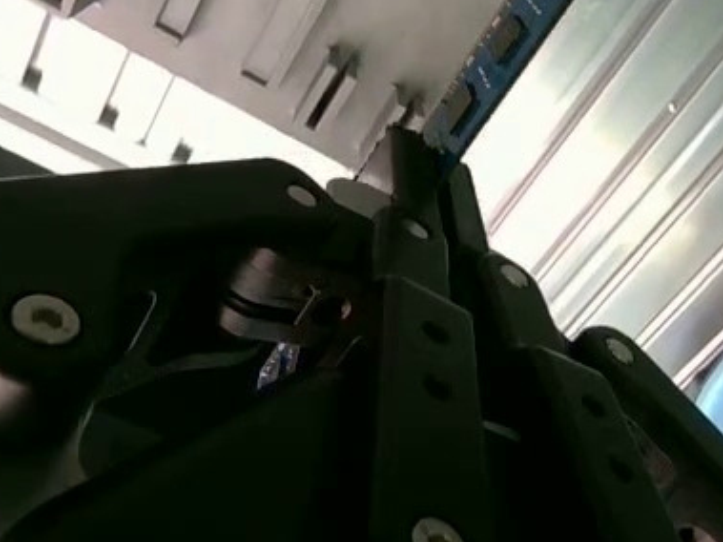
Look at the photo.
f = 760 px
**Using depth, how far is the point at (634, 258) from the point at (46, 130) in m? Answer in JSON.**
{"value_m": 0.315}

**For this image, is the point at (634, 258) less than 0.2 m away from the camera? Answer in JSON.**
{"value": false}

**depth of the point at (598, 4)
Measure in m. Answer in JSON.**
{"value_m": 0.338}

**Let me know the depth of the point at (98, 533). Measure in m. Answer in JSON.**
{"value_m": 0.062}

